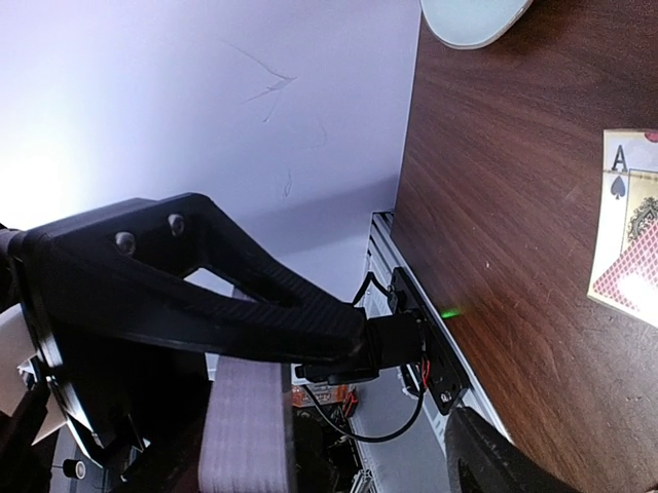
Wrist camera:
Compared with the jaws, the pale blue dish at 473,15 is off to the right.
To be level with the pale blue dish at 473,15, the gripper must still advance two hundred twenty millimetres.
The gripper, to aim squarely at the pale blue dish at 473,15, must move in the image up.
